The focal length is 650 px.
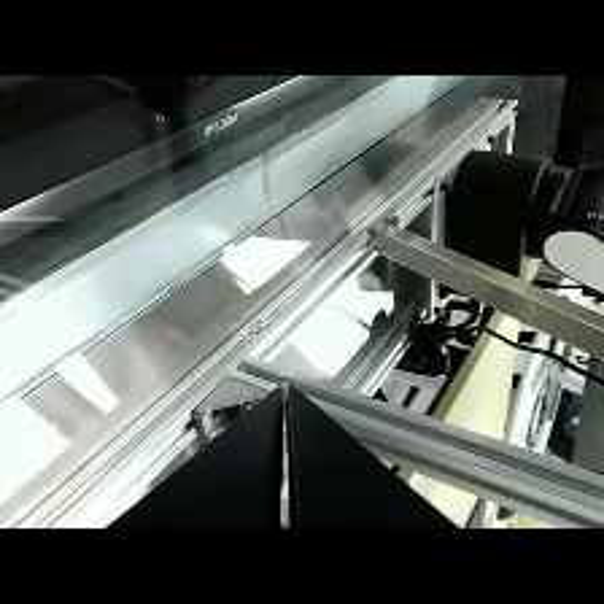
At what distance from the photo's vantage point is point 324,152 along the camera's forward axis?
419 millimetres

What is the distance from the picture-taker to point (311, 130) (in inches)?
15.70

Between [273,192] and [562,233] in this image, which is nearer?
[273,192]

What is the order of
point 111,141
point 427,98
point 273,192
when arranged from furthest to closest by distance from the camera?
point 427,98, point 273,192, point 111,141

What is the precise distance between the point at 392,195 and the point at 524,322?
178 millimetres

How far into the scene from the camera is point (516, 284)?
393 millimetres

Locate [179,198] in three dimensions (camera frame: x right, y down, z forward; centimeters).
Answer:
(-4.9, -5.5, 31.2)

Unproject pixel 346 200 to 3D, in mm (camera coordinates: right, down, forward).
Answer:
(46, -79, 458)

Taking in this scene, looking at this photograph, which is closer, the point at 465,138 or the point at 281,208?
the point at 281,208

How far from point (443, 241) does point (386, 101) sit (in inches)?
6.97

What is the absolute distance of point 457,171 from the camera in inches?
23.52

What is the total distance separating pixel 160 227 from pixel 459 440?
16.6 centimetres

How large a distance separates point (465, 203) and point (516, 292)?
0.231 meters

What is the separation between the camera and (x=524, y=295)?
1.245ft

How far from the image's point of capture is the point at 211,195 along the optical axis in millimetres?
331

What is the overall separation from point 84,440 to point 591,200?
449 mm

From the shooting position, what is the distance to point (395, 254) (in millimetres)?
456

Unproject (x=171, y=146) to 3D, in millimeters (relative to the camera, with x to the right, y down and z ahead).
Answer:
(-51, -77, 300)

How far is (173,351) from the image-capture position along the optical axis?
1.097ft

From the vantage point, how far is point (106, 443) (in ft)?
1.002

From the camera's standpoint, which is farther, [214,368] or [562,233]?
[562,233]

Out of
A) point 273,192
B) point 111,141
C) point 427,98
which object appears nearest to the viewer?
point 111,141

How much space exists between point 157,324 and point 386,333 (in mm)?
295
